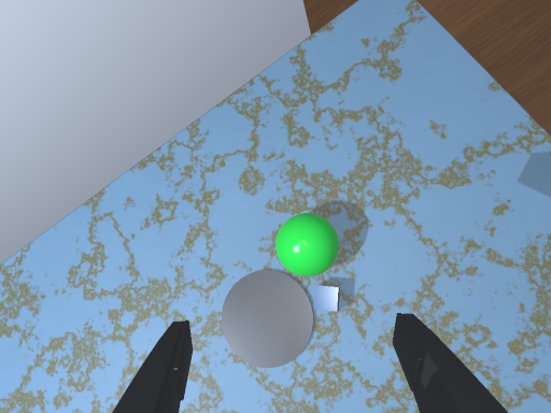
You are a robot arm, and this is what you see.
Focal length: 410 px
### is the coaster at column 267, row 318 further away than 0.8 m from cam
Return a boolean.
false

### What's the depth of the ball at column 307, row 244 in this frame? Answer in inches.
13.2

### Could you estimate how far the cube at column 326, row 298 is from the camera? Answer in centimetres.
35.8

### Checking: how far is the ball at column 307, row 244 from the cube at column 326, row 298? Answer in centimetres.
5.8

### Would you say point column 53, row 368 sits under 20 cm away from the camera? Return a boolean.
false

